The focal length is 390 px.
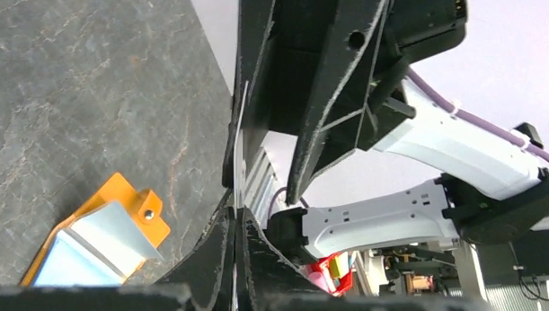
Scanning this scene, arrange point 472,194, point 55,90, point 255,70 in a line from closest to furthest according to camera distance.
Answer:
point 255,70 < point 55,90 < point 472,194

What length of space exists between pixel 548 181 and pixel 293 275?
428 mm

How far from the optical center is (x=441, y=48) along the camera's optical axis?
0.300 m

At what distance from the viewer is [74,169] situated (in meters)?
0.386

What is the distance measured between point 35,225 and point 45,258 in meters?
0.032

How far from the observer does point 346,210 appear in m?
0.557

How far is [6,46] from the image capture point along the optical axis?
34.5cm

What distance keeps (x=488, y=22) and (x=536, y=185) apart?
0.367m

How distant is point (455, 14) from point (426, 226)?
0.984ft

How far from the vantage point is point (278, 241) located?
58.0 centimetres

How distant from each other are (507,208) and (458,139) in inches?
4.81

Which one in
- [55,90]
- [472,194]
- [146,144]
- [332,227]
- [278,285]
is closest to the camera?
[278,285]

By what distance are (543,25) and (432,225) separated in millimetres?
419

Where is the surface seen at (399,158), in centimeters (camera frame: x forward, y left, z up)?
(84.5, -26.1, -0.7)

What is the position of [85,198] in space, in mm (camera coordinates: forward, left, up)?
(392, 199, -45)

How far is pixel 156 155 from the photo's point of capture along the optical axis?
1.712ft

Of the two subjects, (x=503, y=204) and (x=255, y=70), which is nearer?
(x=255, y=70)

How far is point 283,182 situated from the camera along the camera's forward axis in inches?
36.88

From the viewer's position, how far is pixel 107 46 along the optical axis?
47.7 centimetres

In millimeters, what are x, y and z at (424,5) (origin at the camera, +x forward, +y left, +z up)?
(263, -97, 97)

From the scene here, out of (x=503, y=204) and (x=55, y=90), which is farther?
(x=503, y=204)

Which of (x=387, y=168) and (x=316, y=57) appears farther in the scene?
(x=387, y=168)

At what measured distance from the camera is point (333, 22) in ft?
0.620
